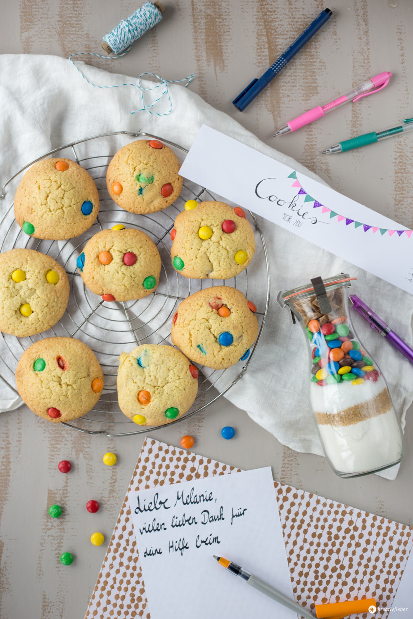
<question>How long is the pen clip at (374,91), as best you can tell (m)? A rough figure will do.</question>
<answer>0.05 meters</answer>
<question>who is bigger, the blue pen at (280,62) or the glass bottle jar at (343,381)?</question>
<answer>the glass bottle jar</answer>
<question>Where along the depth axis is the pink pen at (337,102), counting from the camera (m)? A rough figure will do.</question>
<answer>0.60 meters</answer>
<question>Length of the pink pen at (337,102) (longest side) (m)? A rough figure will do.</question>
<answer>0.14 meters</answer>
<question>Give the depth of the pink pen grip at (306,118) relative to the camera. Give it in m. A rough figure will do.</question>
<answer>0.60 meters</answer>
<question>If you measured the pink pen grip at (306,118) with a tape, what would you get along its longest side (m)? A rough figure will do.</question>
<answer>0.04 meters</answer>
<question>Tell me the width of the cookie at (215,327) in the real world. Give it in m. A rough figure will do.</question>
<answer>0.09 meters</answer>
